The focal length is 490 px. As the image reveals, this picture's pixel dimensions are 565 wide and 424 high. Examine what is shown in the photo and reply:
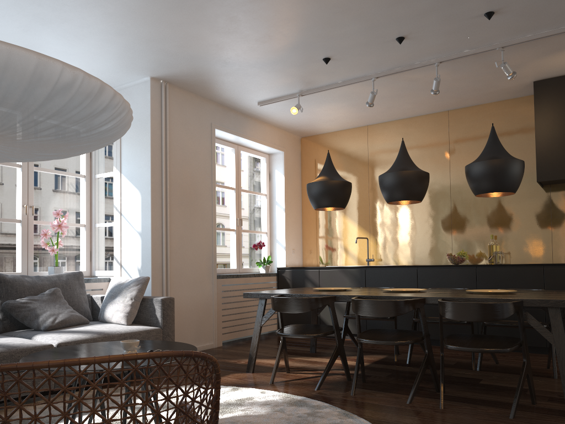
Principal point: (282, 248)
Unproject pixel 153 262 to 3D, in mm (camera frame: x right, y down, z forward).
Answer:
(-1266, 135, 4774)

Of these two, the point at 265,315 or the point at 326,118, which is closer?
the point at 265,315

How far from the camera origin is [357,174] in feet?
21.9

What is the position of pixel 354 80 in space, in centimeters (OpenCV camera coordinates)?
(73, -170, 495)

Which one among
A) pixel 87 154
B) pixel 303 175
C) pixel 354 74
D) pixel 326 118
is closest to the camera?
pixel 354 74

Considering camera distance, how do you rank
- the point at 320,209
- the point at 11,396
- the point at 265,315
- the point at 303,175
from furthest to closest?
the point at 303,175, the point at 320,209, the point at 265,315, the point at 11,396

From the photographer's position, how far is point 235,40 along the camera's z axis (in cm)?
407

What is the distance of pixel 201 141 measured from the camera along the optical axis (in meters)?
5.41

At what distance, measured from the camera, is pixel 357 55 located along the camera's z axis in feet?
14.4

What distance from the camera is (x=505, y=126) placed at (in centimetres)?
565

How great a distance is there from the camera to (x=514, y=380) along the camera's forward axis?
3.75 metres

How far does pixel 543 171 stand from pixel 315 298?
120 inches

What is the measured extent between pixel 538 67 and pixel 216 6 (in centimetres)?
319

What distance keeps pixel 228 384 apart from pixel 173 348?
1.26 meters

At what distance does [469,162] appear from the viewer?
231 inches

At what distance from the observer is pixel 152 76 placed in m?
4.81

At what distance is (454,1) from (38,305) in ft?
12.8

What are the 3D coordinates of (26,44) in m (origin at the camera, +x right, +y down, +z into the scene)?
(-2.14, -1.71, 4.08)

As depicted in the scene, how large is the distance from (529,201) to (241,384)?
3.89 metres

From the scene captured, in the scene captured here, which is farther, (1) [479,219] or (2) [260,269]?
(2) [260,269]

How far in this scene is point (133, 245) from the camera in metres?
4.91

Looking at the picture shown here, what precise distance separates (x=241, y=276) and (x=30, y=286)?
2463 mm

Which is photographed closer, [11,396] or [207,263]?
[11,396]
